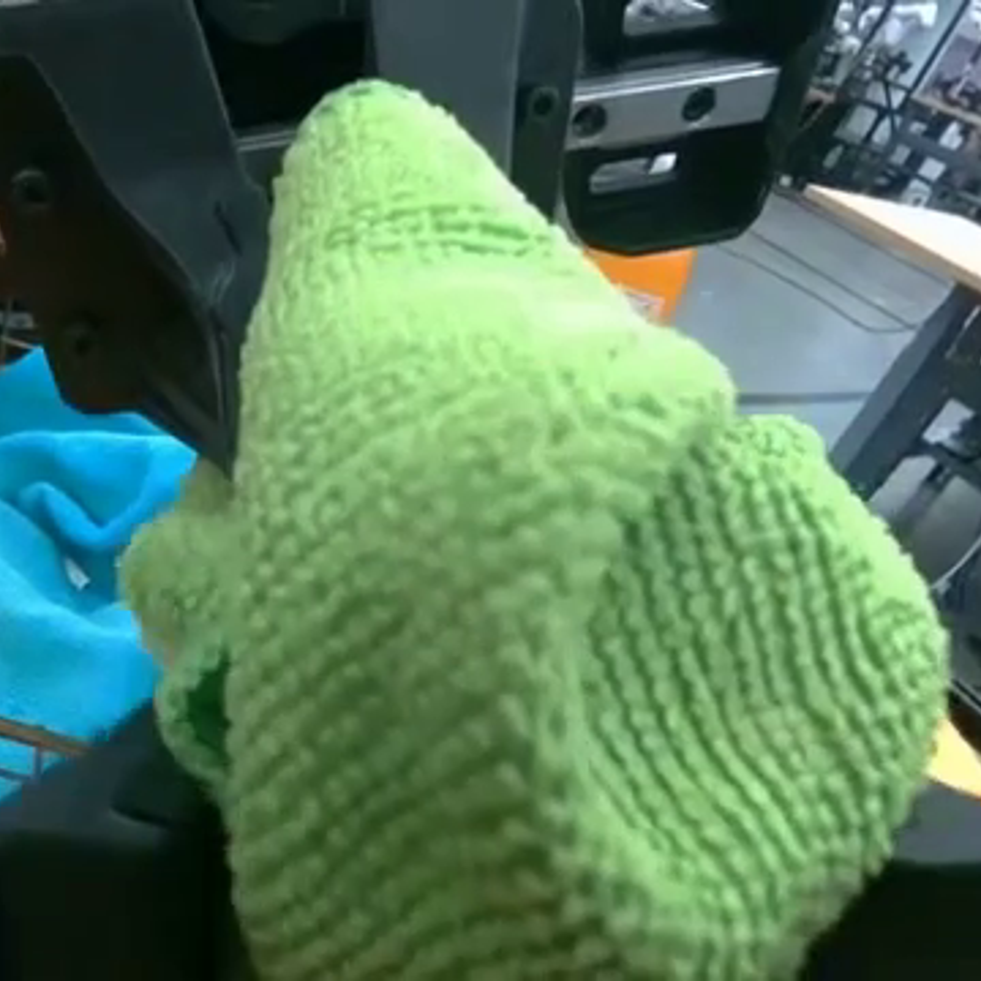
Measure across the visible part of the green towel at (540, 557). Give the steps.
Actual size ≈ 4.7 cm
Opposite edges: (237, 907), (712, 360)
Size in pixels = √((712 − 237)² + (907 − 360)²) = 724 px
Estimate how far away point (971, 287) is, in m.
1.81
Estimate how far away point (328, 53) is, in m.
0.12
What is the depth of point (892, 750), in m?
0.06
